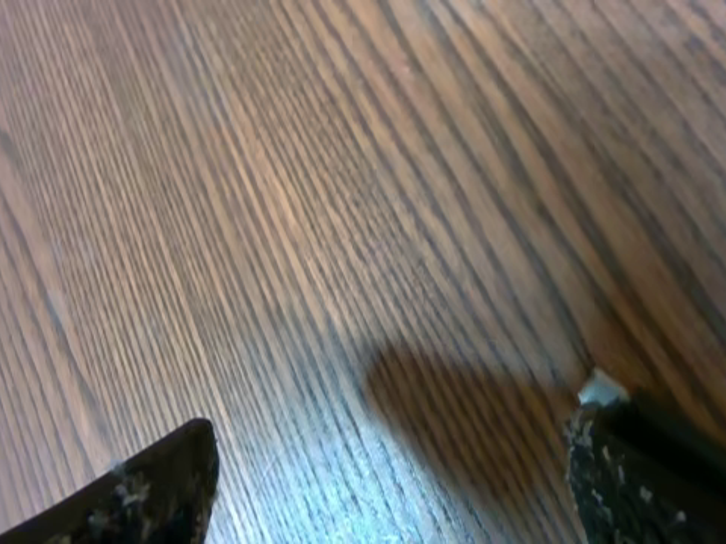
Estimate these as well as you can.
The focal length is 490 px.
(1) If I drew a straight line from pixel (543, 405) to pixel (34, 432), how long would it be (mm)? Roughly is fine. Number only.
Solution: 169
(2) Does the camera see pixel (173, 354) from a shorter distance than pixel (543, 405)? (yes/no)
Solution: No
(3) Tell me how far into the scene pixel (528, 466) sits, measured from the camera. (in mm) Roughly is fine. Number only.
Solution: 95
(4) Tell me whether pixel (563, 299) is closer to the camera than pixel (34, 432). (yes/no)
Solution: Yes
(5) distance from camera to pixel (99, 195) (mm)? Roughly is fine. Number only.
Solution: 164
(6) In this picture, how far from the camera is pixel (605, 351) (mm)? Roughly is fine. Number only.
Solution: 89
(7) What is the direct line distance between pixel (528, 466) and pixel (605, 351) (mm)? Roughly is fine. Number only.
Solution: 28
